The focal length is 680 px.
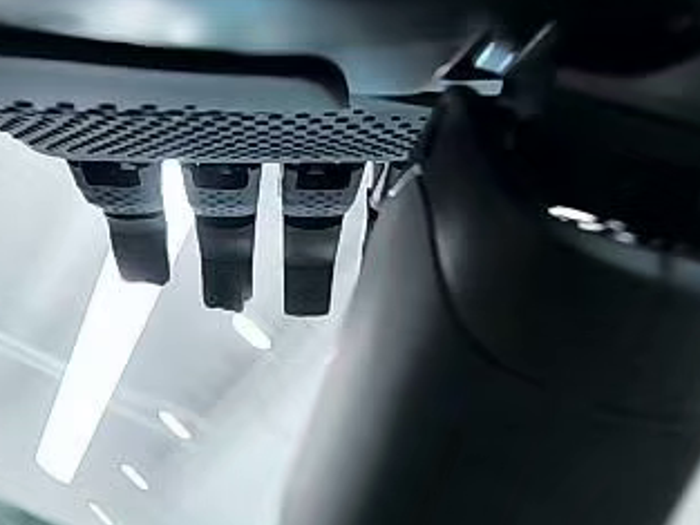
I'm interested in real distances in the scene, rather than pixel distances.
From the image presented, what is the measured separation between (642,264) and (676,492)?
2.1cm

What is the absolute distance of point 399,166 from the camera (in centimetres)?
11.3

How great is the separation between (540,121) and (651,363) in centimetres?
2.0

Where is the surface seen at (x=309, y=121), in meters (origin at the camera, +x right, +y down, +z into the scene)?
(-0.005, -0.017, 0.084)

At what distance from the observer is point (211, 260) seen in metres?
0.190

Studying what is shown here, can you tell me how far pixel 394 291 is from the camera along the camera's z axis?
0.061 m

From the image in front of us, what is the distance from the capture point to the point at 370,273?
67 millimetres

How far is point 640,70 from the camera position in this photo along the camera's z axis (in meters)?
0.053

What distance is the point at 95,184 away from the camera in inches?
5.48

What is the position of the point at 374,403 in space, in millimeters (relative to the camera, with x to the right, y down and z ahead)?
(2, 13, 62)

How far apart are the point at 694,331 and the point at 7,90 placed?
0.204ft

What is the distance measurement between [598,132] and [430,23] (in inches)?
0.60

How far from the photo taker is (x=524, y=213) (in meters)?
0.052

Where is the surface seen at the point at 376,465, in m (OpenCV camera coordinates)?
(0.002, 0.018, 0.062)

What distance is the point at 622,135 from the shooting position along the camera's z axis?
0.179 feet

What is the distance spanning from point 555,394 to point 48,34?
0.163 ft

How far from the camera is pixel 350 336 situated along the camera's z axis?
68 millimetres
